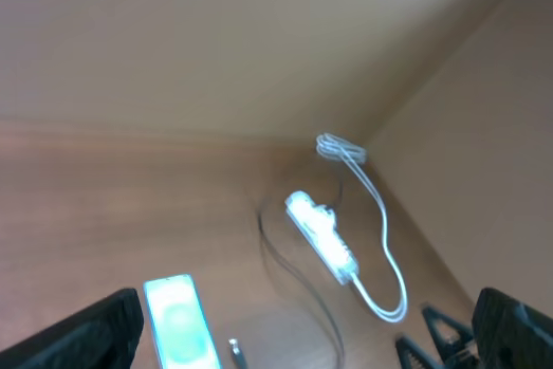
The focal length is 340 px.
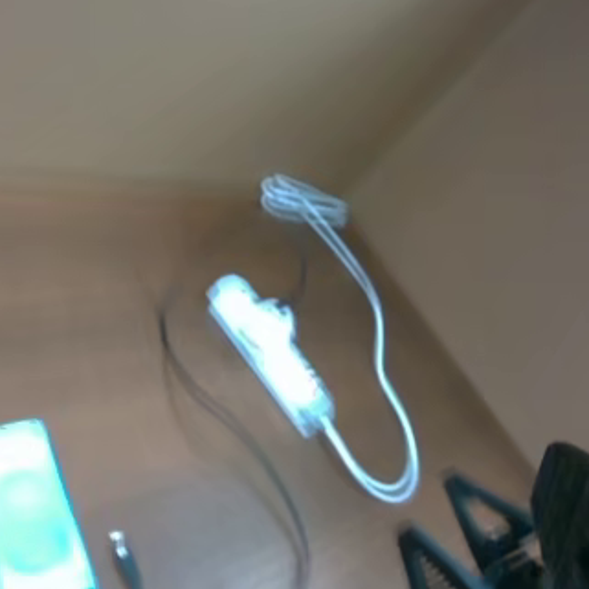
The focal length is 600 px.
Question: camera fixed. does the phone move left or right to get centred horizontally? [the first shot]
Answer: Right.

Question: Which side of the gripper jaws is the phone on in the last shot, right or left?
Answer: Left.

